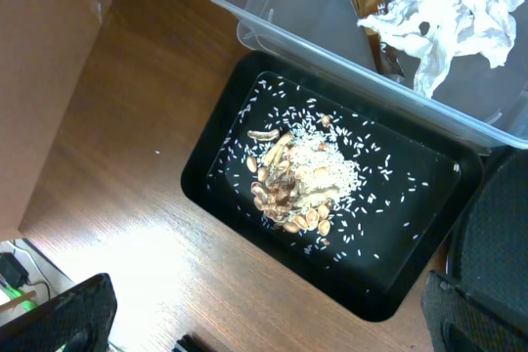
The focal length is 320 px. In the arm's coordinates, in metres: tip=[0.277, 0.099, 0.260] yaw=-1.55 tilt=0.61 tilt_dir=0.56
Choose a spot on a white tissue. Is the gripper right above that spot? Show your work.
White tissue: pixel (471, 23)
Going straight down, the gripper lands at: (353, 221)
Gap right in the image ≈ 0.109 m
Gap up in the image ≈ 0.181 m
Image right, in the arm's axes = (cos(yaw), sin(yaw)) = (cos(-1.55), sin(-1.55)) = (0.021, -1.000)
Image up, in the arm's axes = (-sin(yaw), cos(yaw)) = (1.000, 0.021)
Move = gap right * image right + gap up * image up = 0.109 * (0.021, -1.000) + 0.181 * (1.000, 0.021) = (0.183, -0.105) m
Target = tip + move = (0.277, 0.099) + (0.183, -0.105) = (0.460, -0.006) m
Distance to move = sqrt(0.183^2 + (-0.105)^2) = 0.211 m
Lined up (within 0.02 m)? 0.211 >= 0.02, so no
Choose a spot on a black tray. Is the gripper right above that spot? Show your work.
Black tray: pixel (367, 280)
Going straight down, the gripper lands at: (353, 221)
Gap right in the image ≈ 0.015 m
Gap up in the image ≈ -0.063 m
Image right, in the arm's axes = (cos(yaw), sin(yaw)) = (cos(-1.55), sin(-1.55)) = (0.021, -1.000)
Image up, in the arm's axes = (-sin(yaw), cos(yaw)) = (1.000, 0.021)
Move = gap right * image right + gap up * image up = 0.015 * (0.021, -1.000) + (-0.063) * (1.000, 0.021) = (-0.063, -0.016) m
Target = tip + move = (0.277, 0.099) + (-0.063, -0.016) = (0.214, 0.083) m
Distance to move = sqrt((-0.063)^2 + (-0.016)^2) = 0.065 m
Lined up (within 0.02 m)? 0.065 >= 0.02, so no
